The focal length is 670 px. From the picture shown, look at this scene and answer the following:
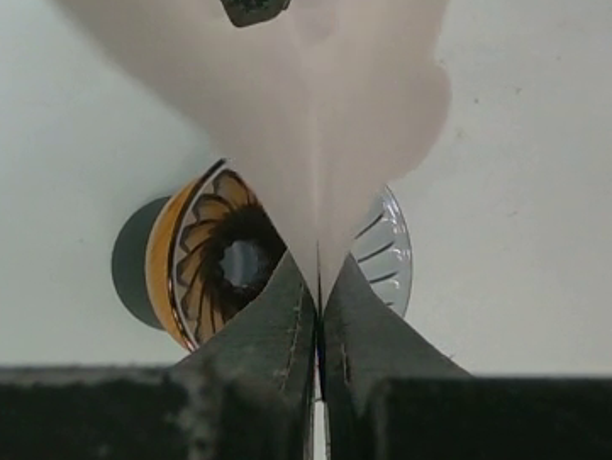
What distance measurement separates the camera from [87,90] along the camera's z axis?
0.44 metres

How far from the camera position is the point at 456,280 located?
55.6 centimetres

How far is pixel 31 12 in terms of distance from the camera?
42.3cm

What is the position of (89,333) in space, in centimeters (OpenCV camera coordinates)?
(-13.9, 6.6, 43.5)

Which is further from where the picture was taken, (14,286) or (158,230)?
(14,286)

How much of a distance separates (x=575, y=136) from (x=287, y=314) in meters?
0.59

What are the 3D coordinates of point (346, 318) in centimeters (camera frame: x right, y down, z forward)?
(0.6, 1.3, 9.8)

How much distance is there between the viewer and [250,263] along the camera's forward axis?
1.141 feet

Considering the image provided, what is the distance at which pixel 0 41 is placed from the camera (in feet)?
1.36

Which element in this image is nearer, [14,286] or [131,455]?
[131,455]

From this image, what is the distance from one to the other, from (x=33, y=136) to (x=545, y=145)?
1.424 feet

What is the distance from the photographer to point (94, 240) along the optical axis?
0.44 meters

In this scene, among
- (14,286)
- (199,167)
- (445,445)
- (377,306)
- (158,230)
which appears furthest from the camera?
(199,167)

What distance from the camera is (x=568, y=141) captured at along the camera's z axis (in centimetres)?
61.4

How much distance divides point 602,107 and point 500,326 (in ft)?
0.80

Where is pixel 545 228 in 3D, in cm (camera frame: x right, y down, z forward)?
(21.8, -0.2, 59.9)

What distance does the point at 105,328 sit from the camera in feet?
1.44

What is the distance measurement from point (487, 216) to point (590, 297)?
5.59 inches

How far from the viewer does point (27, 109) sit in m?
0.42

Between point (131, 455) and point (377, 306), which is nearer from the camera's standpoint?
point (131, 455)

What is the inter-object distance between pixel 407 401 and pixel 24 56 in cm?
44.6

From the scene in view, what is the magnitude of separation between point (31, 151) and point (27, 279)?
0.08 meters

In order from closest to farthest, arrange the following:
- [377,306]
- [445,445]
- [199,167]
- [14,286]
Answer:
[445,445] < [377,306] < [14,286] < [199,167]
